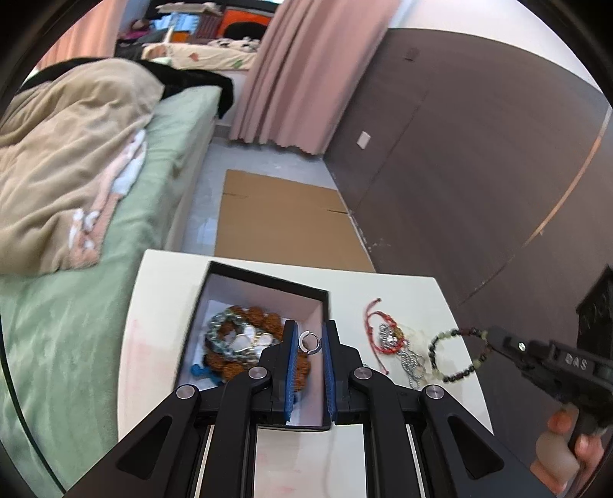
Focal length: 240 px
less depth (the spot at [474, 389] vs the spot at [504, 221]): the spot at [474, 389]
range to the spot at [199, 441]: 5.4 centimetres
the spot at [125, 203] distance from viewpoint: 24.8 centimetres
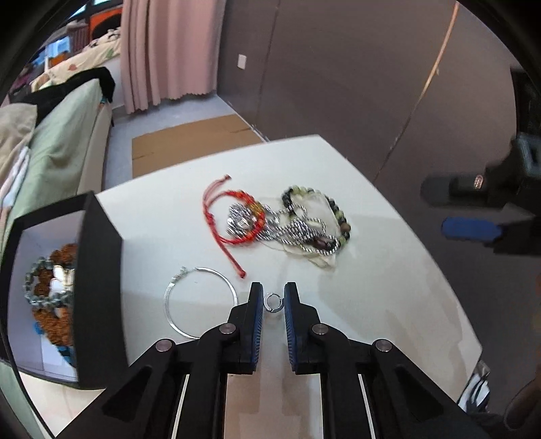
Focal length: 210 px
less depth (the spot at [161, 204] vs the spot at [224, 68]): the spot at [161, 204]
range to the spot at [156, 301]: 12.1 centimetres
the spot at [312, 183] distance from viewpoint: 20.6 centimetres
